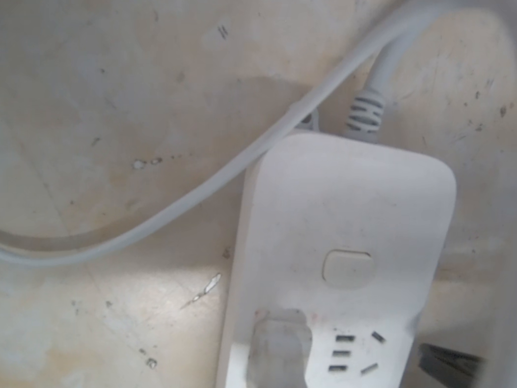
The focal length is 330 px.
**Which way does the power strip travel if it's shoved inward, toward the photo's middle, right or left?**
left

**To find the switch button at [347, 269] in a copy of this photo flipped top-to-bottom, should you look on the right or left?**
right

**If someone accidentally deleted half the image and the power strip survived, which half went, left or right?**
left

